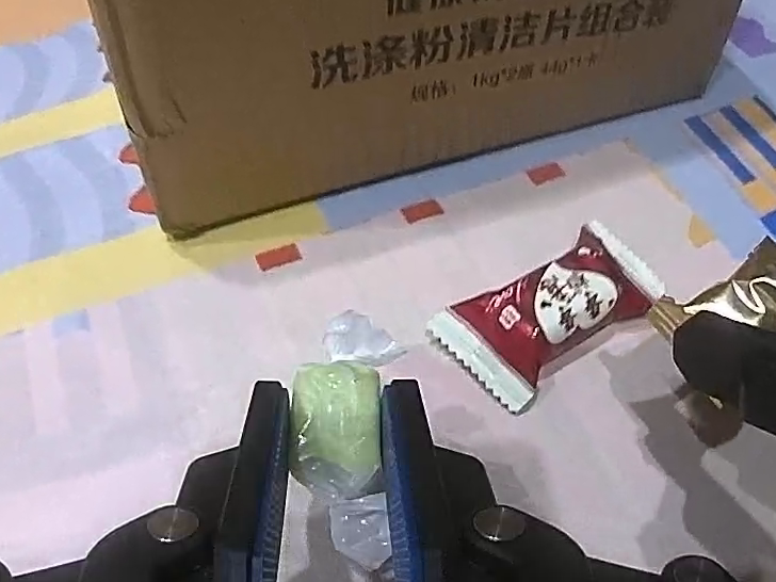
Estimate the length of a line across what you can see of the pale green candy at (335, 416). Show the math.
Real size ~ 2.6 cm
Endpoints: (335, 362), (335, 498)
Size in pixels = 498 - 362 = 136 px
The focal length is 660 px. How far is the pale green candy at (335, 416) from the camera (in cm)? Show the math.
Distance = focal length * real size / size in pixels = 660 * 2.6 / 136 = 12.6 cm
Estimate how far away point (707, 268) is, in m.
0.196
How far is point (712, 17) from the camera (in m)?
0.211
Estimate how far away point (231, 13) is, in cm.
15.3
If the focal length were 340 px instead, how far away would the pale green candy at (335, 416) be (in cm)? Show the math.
Distance = focal length * real size / size in pixels = 340 * 2.6 / 136 = 6.5 cm
